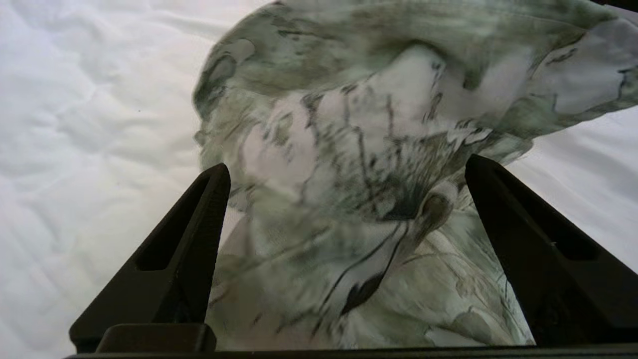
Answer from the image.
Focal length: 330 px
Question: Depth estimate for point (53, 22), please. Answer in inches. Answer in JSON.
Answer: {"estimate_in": 14.8}

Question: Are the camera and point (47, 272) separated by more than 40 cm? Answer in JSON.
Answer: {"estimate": false}

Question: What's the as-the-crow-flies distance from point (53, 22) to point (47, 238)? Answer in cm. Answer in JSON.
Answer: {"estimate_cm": 27.0}

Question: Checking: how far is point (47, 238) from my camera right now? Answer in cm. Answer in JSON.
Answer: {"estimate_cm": 27.2}

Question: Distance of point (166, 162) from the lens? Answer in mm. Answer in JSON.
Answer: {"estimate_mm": 310}

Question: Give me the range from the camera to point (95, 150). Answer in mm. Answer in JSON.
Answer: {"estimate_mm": 311}

